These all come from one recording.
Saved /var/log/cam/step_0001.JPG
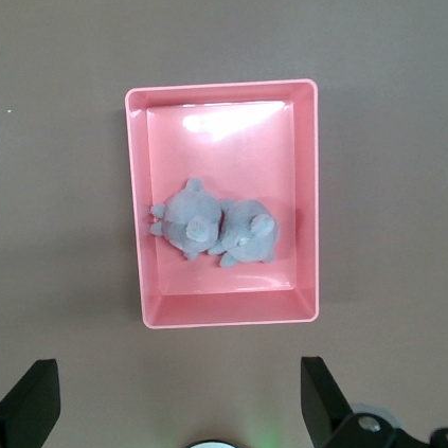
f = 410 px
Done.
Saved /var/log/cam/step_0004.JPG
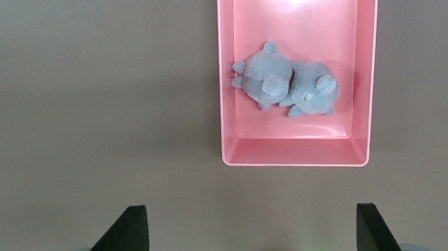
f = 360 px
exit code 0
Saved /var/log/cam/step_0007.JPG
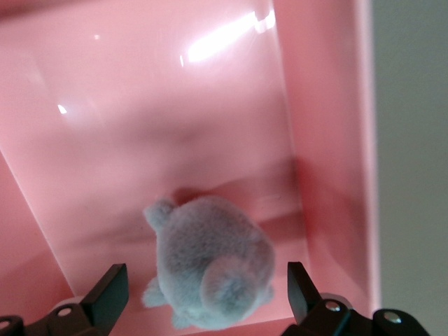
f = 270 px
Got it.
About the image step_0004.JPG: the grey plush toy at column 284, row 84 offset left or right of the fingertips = Right: 30 mm.
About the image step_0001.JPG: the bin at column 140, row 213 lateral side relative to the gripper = Left.
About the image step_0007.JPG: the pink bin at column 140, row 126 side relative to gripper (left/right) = Left.
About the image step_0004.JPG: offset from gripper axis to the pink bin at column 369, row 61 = Right: 165 mm; up: 45 mm.
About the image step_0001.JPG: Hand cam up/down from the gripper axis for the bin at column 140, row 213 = Up.
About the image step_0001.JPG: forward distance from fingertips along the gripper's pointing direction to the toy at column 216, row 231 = 420 mm.
